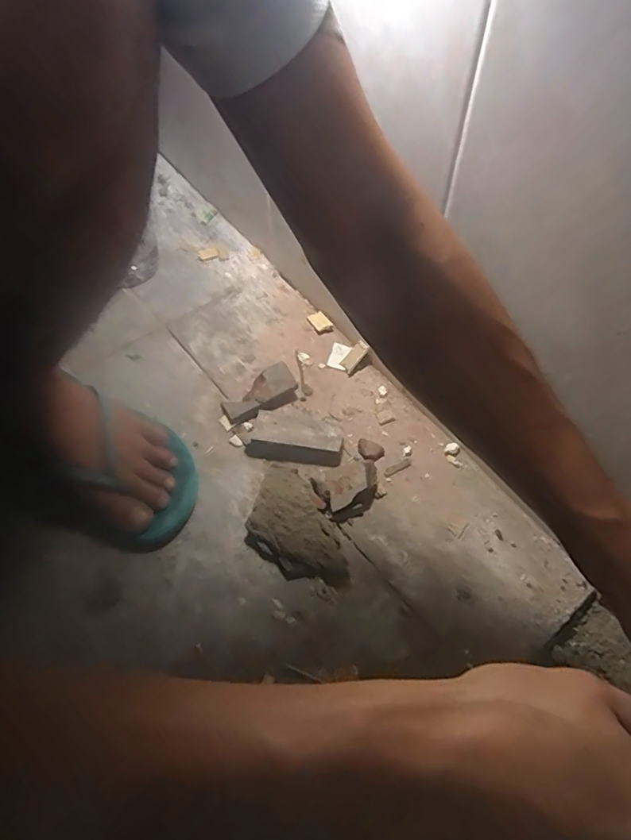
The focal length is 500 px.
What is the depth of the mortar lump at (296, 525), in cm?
44.7
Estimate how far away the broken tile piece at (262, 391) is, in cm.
52.8
